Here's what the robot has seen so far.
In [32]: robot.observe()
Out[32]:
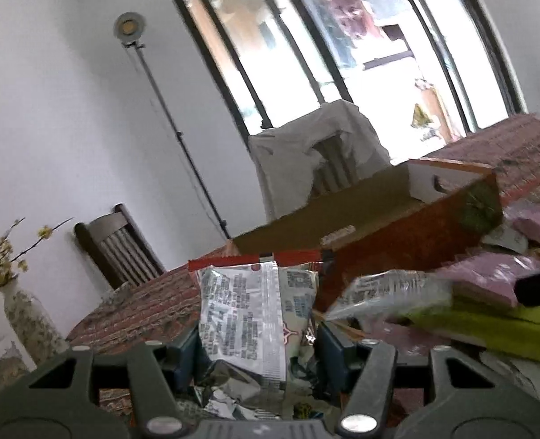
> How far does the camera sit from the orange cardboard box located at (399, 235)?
31.1 cm
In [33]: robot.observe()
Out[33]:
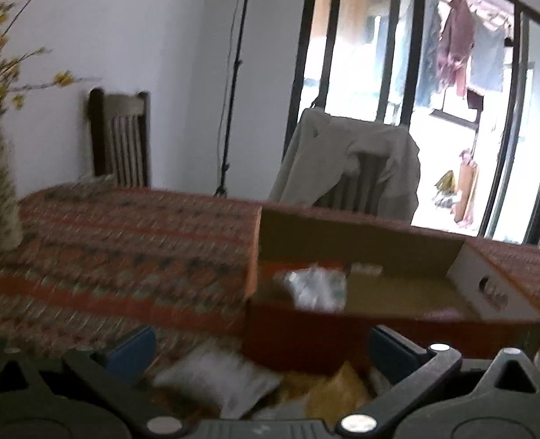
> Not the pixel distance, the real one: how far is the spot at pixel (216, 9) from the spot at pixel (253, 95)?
58.9 cm
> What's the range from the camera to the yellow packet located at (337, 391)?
19.9 cm
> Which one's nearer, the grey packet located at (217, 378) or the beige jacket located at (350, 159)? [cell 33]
the grey packet
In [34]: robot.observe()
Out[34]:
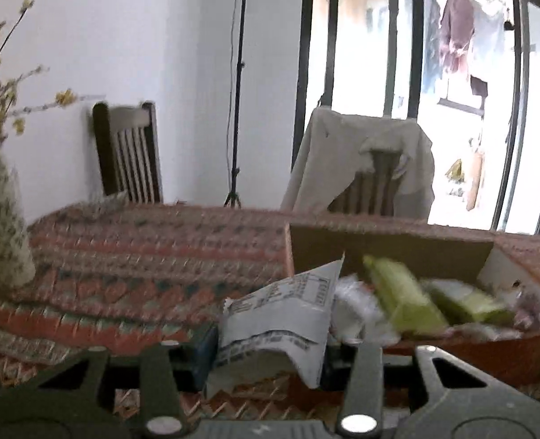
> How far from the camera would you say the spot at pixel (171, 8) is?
119.2 cm
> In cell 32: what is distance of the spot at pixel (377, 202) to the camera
53.7 cm
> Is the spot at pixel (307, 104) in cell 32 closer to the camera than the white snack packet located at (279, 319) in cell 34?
nope
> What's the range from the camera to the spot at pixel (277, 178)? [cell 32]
135.0 cm
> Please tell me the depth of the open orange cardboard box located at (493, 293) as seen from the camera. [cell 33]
36.5 cm
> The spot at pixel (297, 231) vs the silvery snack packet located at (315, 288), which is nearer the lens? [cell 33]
the silvery snack packet located at (315, 288)
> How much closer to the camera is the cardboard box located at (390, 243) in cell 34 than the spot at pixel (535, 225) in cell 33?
179.4 cm
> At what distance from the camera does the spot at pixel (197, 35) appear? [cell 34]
167.0 cm
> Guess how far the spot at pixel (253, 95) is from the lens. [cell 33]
186.1 cm
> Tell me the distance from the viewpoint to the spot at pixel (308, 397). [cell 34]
22.5 cm
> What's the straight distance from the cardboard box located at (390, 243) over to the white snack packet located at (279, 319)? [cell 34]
34.5 cm
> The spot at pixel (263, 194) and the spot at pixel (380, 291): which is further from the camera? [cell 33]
the spot at pixel (263, 194)
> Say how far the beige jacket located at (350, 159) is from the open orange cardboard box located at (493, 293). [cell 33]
93.2 cm
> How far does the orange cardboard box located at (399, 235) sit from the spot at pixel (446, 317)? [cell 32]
12.4 cm
